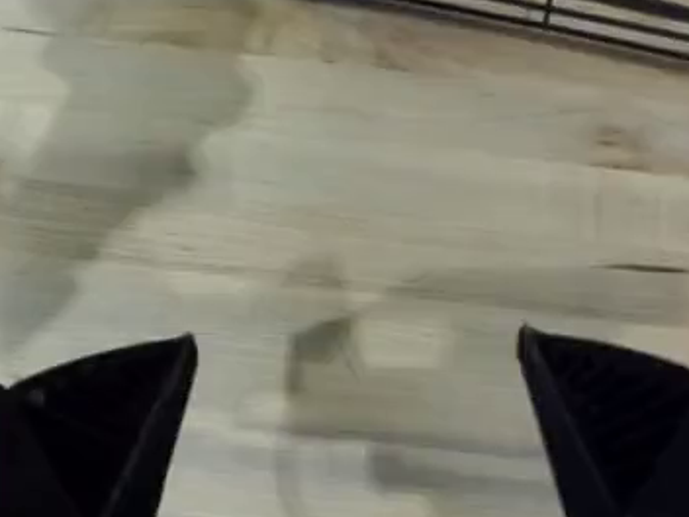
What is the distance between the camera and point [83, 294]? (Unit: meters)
The depth is 0.432 meters.
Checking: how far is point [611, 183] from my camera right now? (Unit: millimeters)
The depth is 432 millimeters.
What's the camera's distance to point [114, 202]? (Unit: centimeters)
43.7 centimeters or so.
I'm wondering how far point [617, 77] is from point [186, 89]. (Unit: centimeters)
I'd say 26.2 centimeters.
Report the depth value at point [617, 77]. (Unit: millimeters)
Around 438 millimeters.
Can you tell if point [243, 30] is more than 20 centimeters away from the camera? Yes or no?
Yes.
